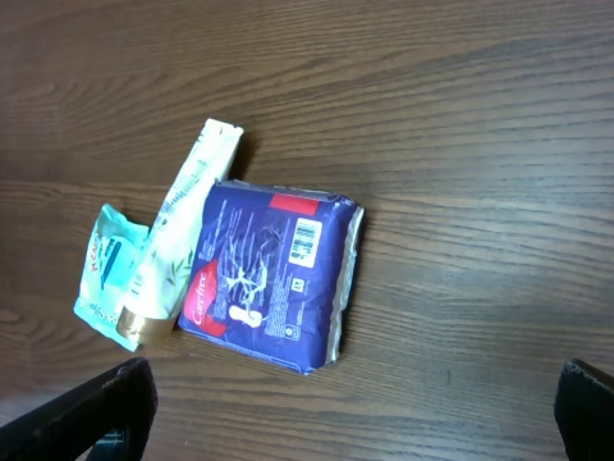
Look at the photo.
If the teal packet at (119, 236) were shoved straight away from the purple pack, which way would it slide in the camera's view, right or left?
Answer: Left
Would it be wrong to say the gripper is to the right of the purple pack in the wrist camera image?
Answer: No
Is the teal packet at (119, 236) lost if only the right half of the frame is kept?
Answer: Yes
